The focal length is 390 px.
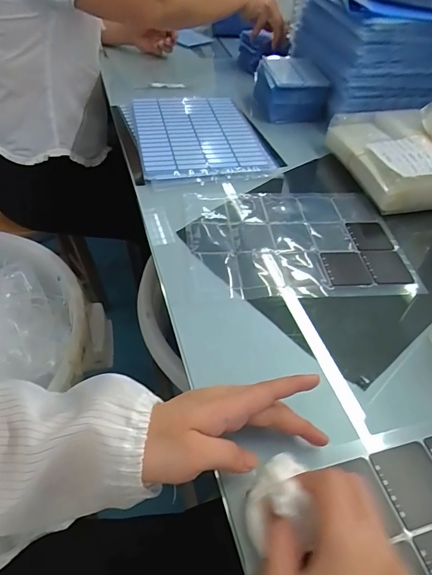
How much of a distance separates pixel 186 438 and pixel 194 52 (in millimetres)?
954

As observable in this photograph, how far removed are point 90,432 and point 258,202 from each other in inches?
15.25

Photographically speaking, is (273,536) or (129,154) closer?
(273,536)

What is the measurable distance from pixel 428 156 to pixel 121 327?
91.0 cm

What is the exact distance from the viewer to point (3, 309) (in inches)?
27.54

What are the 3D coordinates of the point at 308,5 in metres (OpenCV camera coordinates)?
(0.179, -0.549, 0.756)

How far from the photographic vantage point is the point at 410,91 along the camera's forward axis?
2.181ft

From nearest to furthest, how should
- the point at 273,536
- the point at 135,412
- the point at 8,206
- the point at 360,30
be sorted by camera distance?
1. the point at 273,536
2. the point at 135,412
3. the point at 360,30
4. the point at 8,206

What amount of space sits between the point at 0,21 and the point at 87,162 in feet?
0.915

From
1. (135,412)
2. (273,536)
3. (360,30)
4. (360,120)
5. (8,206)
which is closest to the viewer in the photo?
(273,536)

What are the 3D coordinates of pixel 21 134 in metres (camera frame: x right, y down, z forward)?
(-0.395, -0.311, 0.788)

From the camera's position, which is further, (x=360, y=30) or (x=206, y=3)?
(x=206, y=3)

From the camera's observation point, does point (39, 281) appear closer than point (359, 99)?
No

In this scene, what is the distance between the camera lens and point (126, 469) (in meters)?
0.251

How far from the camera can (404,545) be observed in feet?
0.900

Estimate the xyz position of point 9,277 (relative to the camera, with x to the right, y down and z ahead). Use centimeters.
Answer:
(-38.9, -1.9, 73.1)

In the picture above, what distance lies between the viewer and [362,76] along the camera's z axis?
624mm

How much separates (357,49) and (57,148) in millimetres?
587

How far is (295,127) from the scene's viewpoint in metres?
0.725

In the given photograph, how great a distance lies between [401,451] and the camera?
1.050 feet

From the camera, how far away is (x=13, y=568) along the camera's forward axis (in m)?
0.356

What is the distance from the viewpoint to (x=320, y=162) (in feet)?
2.271

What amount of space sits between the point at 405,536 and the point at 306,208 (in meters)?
0.398
